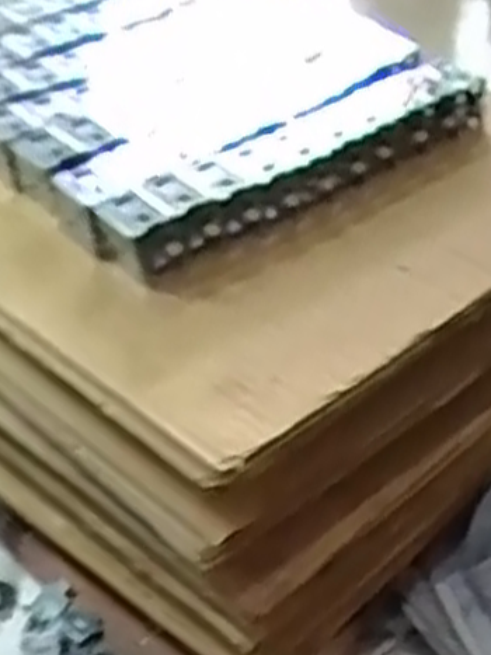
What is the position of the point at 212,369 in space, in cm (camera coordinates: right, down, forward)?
(-1.3, 1.8, 44.4)

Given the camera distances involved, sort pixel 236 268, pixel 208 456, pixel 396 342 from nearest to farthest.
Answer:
pixel 208 456 < pixel 396 342 < pixel 236 268

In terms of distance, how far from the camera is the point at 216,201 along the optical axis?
0.491 m

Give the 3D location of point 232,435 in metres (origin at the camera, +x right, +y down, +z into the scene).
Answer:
(-0.005, 0.042, 0.412)

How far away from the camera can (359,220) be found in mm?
515

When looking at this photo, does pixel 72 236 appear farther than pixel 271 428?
Yes

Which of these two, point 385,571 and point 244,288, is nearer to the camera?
point 244,288

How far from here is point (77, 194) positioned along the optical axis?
50.0cm

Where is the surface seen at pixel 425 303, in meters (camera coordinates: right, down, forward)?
(0.079, -0.011, 0.467)

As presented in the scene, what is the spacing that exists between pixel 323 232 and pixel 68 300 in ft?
0.405

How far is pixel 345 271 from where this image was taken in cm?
48.7

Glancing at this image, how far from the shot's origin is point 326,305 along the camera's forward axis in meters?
0.466

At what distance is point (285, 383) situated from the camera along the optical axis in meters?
0.430

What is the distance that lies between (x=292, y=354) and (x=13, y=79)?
0.258 m

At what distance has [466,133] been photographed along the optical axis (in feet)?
1.880

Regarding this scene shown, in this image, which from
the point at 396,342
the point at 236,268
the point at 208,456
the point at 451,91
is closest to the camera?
the point at 208,456

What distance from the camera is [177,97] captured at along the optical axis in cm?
104.7

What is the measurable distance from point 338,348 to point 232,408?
0.054 m

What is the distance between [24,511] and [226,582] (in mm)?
185

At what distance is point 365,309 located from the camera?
466 millimetres

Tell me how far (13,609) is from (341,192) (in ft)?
0.944

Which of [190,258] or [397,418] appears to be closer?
[397,418]

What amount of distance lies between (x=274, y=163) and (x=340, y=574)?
0.648 feet
